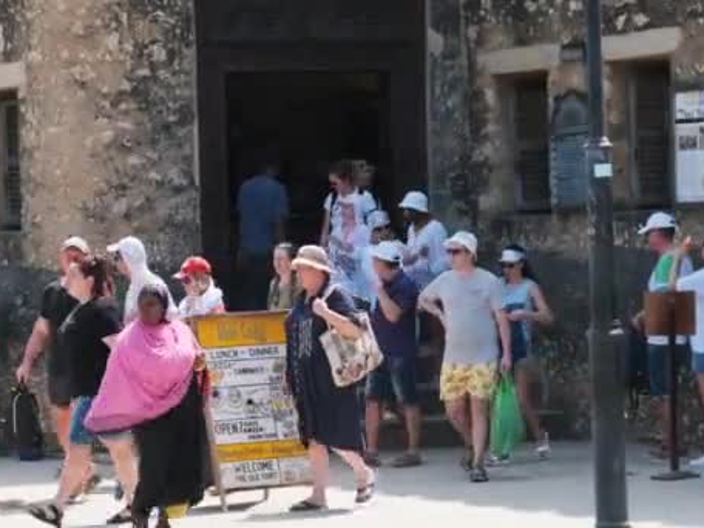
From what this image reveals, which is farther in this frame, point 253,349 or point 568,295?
point 568,295

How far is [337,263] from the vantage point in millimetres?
22281

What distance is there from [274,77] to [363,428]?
5916 mm

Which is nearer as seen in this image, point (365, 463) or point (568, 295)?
point (365, 463)

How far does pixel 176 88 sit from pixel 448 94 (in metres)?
2.36

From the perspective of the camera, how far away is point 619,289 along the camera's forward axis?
840 inches

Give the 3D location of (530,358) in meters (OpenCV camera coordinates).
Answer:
(1.40, 0.75, 20.98)

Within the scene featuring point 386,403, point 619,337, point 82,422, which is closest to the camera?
point 619,337

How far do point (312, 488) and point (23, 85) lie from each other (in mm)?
6818

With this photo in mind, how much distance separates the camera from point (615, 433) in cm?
1411

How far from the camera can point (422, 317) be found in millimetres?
21521

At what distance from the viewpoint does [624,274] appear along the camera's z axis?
2136cm

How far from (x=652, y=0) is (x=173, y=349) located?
6.46 meters

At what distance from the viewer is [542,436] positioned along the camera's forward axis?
20467mm

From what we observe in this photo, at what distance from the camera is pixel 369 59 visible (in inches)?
930

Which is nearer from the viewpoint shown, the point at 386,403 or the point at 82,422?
the point at 82,422

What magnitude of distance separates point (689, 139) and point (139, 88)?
5.09m

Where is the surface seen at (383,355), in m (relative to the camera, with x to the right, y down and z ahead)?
(0.24, 0.70, 20.24)

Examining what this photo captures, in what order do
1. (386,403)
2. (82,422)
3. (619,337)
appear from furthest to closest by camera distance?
(386,403), (82,422), (619,337)

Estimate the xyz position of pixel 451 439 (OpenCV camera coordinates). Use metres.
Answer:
(0.81, 1.43, 21.82)

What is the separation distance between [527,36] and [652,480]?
5193 mm

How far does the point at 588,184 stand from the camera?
14566 mm

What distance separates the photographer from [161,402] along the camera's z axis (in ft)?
52.8
